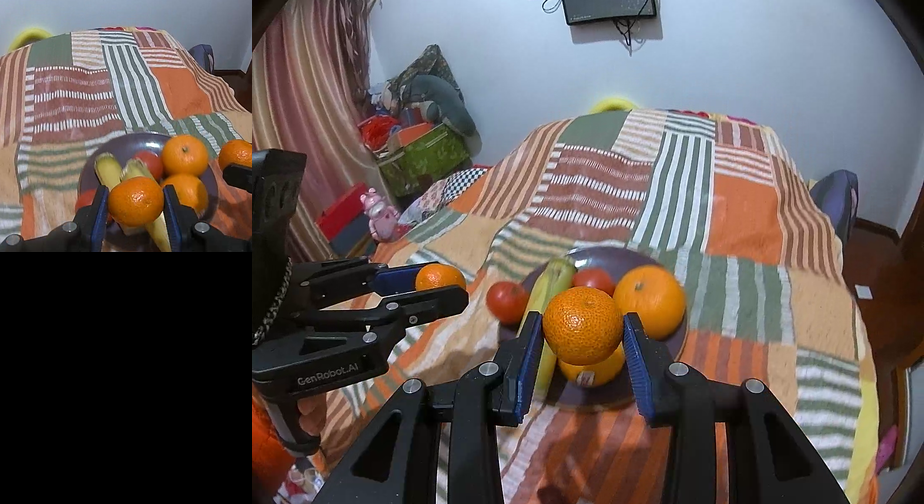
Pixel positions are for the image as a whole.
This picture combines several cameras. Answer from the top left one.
### Check whether the mandarin at <135, 201> measures more than 2 inches from side to side. Yes or no?
No.

### hey which is further back, the dark plate at <211, 186> or the striped patchwork cloth at <73, 102>
The striped patchwork cloth.

### Quick one: depth of the mandarin at <135, 201>? Roughly is fine. Say it as you would aloud.
Four inches.

